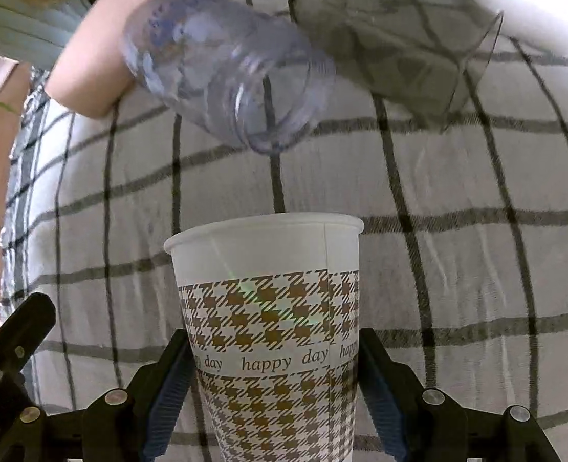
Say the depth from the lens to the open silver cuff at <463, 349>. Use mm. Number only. not found
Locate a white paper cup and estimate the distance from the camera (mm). <269, 343>, 79 millimeters
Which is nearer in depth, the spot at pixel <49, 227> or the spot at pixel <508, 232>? spot at pixel <508, 232>
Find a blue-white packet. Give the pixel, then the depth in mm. blue-white packet not found
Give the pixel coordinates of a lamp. lamp not found
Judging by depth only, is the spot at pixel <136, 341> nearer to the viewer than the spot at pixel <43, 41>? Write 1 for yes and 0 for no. 1
